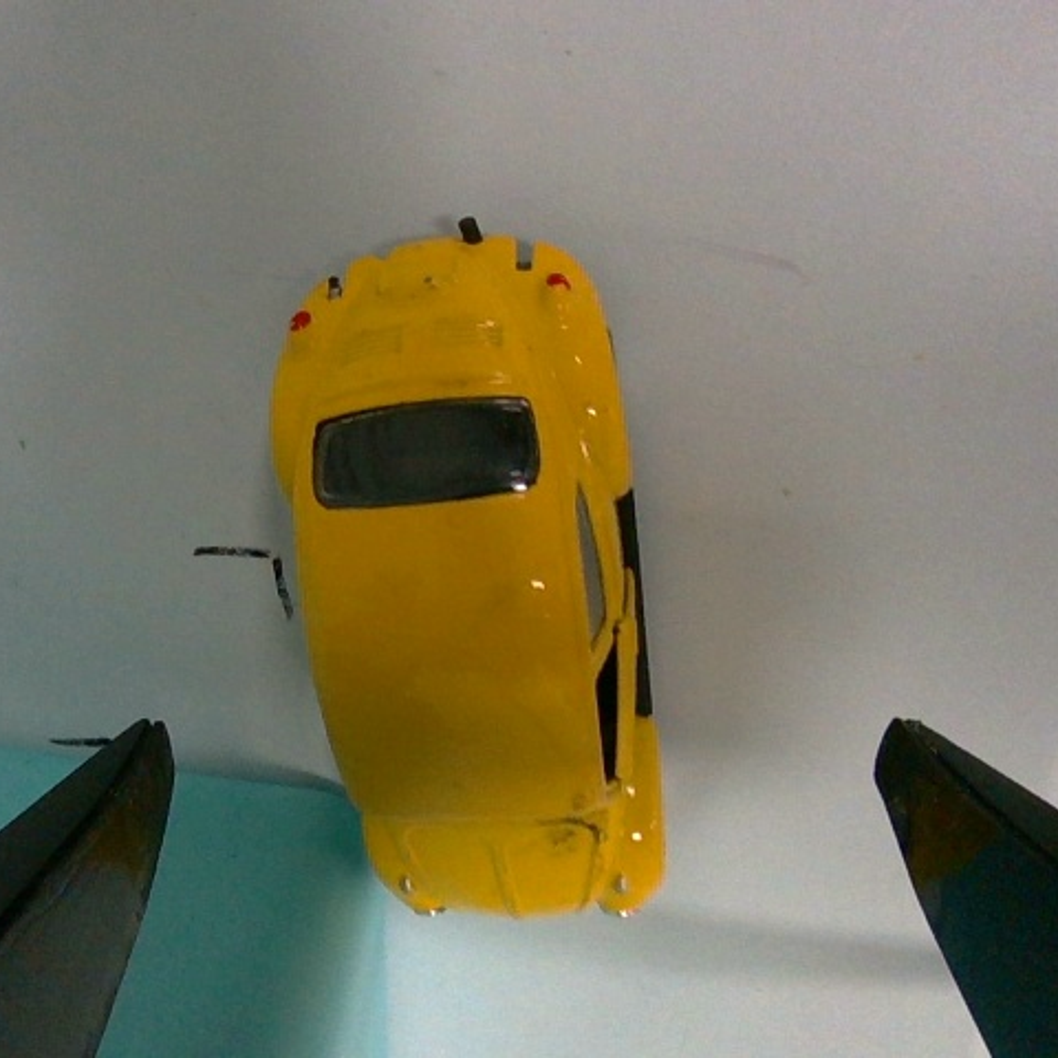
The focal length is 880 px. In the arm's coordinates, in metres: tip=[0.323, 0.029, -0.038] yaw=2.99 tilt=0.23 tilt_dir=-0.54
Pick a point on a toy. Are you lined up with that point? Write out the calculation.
Toy: at (448, 439)
Spot straight below the gripper: (508, 726)
Error right in the image ≈ -0.008 m
Error up in the image ≈ 0.033 m
Image right, in the arm's axes = (cos(yaw), sin(yaw)) = (cos(2.99), sin(2.99)) = (-0.989, 0.151)
Image up, in the arm's axes = (-sin(yaw), cos(yaw)) = (-0.151, -0.989)
Move = error right × image right + error up × image up = -0.008 × (-0.989, 0.151) + 0.033 × (-0.151, -0.989) = (0.003, -0.034) m
New position = tip + move = (0.323, 0.029) + (0.003, -0.034) = (0.326, -0.005) m
Length of the move = √(0.003² + (-0.034)²) = 0.034 m
Lined up (within 0.02 m)? 0.034 ≥ 0.02, so no
